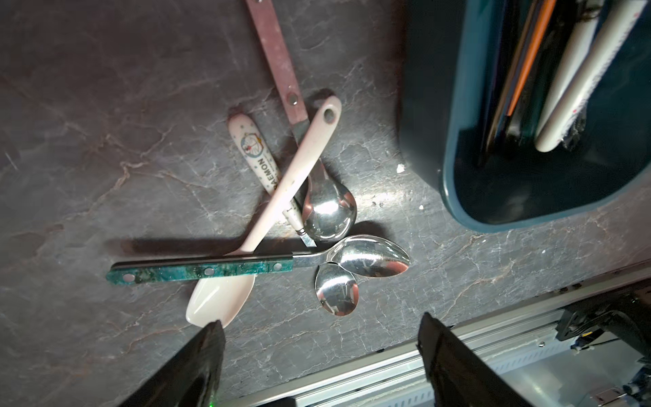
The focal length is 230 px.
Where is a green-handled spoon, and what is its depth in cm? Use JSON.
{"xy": [212, 269], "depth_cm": 15.7}
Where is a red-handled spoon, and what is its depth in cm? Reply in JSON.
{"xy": [275, 53], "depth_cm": 12.0}
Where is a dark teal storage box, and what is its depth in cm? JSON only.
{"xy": [447, 176], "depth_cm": 10.8}
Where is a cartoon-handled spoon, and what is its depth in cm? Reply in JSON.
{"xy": [253, 149], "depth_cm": 13.7}
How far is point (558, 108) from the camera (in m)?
0.158
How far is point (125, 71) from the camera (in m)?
0.118
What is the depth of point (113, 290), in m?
0.165
